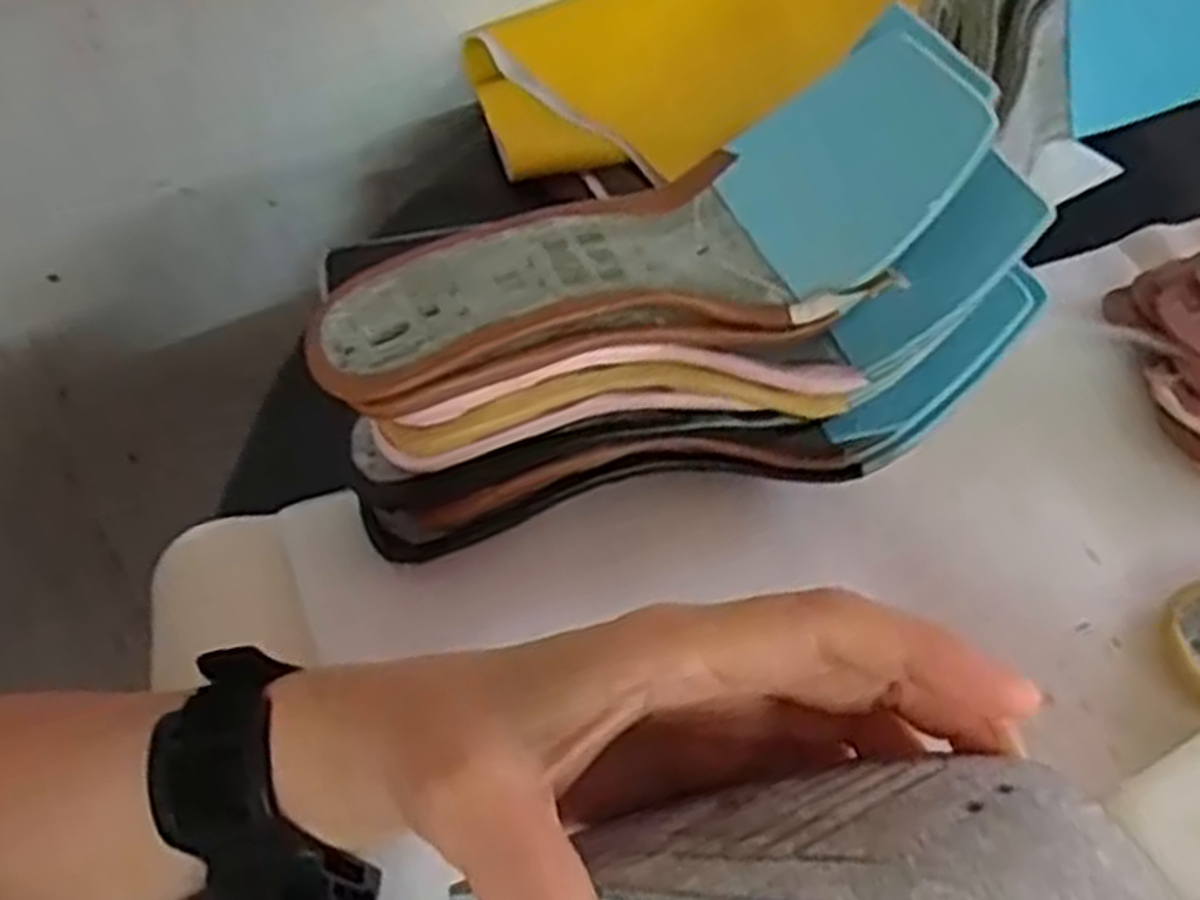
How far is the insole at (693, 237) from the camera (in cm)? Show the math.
Edges: (351, 409), (990, 90)
Actual size ≈ 23.0 cm
Size in the image = √((990 − 351)² + (409 − 90)²) = 714 px
Focal length ≈ 1160 px
Depth = focal length × actual size / size in the image = 1160 × 23.0 / 714 = 37.4 cm
